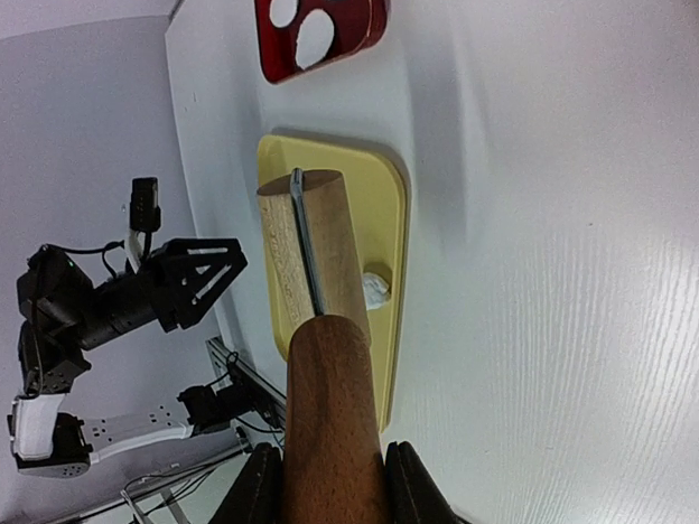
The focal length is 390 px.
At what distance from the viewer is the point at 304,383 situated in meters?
0.10

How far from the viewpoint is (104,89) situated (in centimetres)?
61.5

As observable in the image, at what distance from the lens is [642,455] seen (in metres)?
0.17

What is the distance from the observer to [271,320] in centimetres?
54.3

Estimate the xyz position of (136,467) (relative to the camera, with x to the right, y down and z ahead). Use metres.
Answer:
(-0.513, 0.498, 0.744)

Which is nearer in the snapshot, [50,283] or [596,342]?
[596,342]

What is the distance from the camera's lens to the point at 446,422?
1.023ft

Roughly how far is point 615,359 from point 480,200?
0.13 meters

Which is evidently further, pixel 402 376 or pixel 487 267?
pixel 402 376

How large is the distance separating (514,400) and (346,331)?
0.615ft

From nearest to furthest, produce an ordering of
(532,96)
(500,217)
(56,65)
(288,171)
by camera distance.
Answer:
(532,96) < (500,217) < (288,171) < (56,65)

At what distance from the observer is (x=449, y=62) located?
0.709 ft

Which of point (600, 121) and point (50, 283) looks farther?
point (50, 283)

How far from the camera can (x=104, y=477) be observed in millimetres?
691

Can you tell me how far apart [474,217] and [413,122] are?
0.08 m

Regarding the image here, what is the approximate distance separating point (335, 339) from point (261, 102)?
1.214ft

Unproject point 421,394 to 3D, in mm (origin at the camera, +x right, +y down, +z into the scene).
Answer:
(65, 119, 329)

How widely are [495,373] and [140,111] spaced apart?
780mm

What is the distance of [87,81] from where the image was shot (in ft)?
1.93

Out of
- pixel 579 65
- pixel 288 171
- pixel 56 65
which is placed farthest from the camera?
pixel 56 65

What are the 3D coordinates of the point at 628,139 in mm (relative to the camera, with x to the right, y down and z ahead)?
(137, -60, 148)

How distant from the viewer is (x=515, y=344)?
237mm

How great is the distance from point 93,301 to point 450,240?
33.2 centimetres
